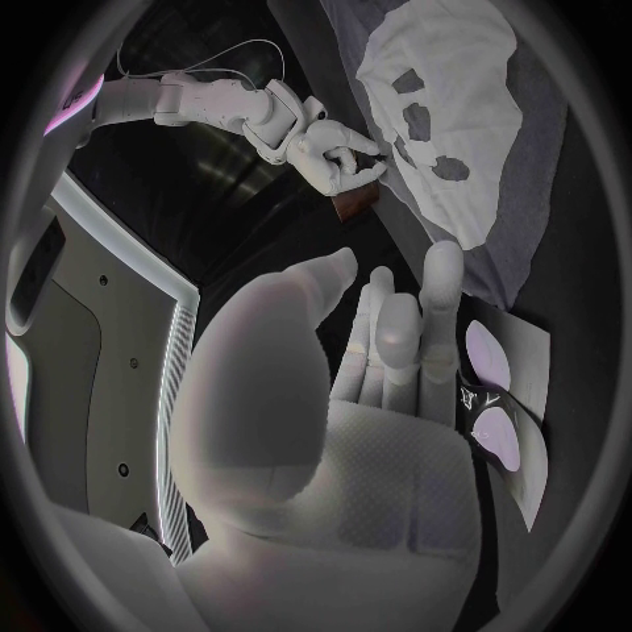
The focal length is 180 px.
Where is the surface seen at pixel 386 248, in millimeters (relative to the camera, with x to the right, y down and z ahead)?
(335, -277, 815)

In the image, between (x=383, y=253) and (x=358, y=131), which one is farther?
(x=383, y=253)

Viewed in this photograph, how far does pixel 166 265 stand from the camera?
1.244m

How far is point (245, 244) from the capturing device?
1306 mm

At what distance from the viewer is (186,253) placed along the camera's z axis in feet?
4.244

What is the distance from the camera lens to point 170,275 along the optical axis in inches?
49.91

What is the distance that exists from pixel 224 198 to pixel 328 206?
2.475 feet

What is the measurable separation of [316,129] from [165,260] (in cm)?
172.4

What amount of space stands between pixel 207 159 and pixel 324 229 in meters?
0.867

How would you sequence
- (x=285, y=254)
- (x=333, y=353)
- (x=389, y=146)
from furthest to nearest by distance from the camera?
(x=285, y=254)
(x=333, y=353)
(x=389, y=146)

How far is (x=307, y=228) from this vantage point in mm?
1056

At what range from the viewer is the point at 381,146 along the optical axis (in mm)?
229

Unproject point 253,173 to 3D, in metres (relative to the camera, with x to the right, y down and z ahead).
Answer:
(-0.435, -0.783, 1.004)

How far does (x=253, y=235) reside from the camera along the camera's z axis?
129.2 cm

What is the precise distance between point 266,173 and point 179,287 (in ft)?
3.709

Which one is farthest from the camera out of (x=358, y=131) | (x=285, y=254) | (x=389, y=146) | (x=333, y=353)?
(x=285, y=254)

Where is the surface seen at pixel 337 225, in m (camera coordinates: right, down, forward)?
(0.111, -0.423, 0.963)

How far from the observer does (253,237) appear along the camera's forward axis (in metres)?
1.283

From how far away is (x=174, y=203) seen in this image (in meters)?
0.960

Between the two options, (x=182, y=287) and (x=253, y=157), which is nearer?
(x=253, y=157)

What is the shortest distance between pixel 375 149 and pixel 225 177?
116.2 cm

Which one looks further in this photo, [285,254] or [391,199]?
[285,254]

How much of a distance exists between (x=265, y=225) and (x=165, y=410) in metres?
1.413
